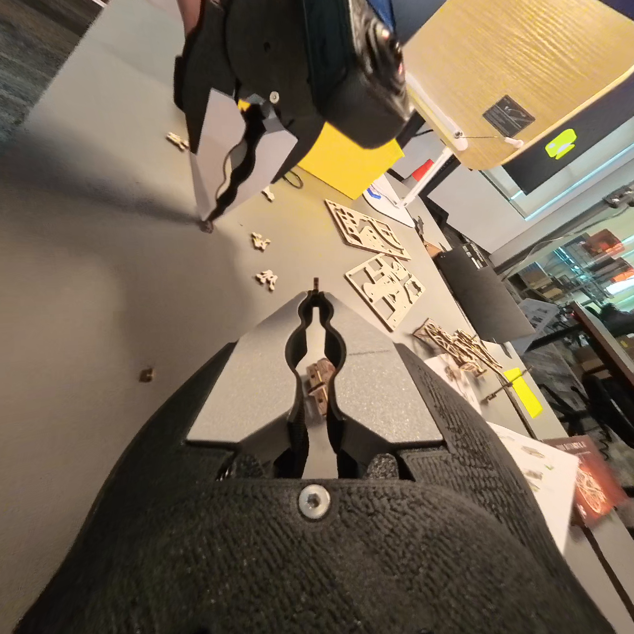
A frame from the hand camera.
Input: Q: distance between the spot at (x=406, y=446) and the partly built wooden model seen at (x=449, y=343)?
Output: 31.5 centimeters
Input: The grey table seen at (x=86, y=291) — depth?
Output: 15.2 centimeters
Input: Tell me the distance from the viewpoint to the yellow box seen at (x=346, y=161).
Output: 41.1 centimeters
Input: the depth at the partly built wooden model seen at (x=449, y=343)?
Output: 34.2 centimeters
Input: Would the spot at (x=80, y=394) be farther from the viewpoint than the spot at (x=619, y=391)? True or false?
Output: false
Input: What's the depth of the spot at (x=406, y=446) in this frame?
Output: 6.4 centimeters
Input: I need to know if the spot at (x=103, y=330) is closer than 30 centimeters to the camera. True or false?
Output: true
